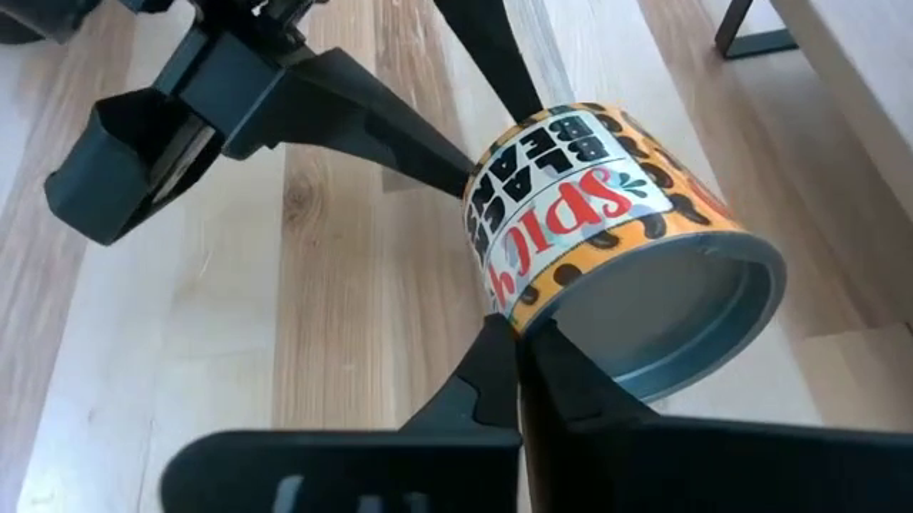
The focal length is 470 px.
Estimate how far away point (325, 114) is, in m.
0.118
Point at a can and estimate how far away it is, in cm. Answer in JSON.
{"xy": [616, 251], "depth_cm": 8.7}
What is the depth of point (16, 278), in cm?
19.5
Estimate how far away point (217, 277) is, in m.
0.184
